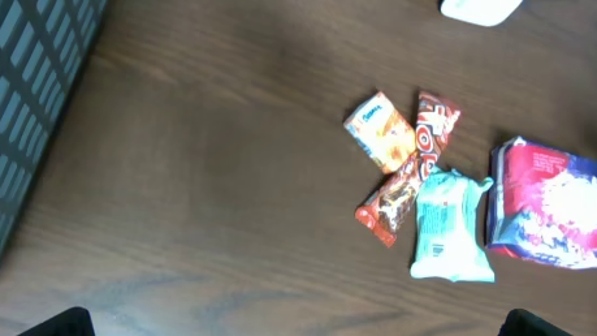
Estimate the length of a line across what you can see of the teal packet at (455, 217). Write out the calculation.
True span ≈ 11.2 cm
Endpoints: (451, 280), (459, 174)
Apparent span = √((459 − 451)² + (280 − 174)²) = 106 px
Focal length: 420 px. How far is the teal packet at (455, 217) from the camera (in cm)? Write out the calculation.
Depth = focal length × true span ÷ apparent span = 420 × 11.2 ÷ 106 = 44.4 cm
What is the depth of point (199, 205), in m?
0.412
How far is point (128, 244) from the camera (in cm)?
39.1
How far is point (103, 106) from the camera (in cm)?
40.8
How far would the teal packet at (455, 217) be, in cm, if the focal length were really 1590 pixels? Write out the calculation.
Depth = focal length × true span ÷ apparent span = 1590 × 11.2 ÷ 106 = 168.0 cm
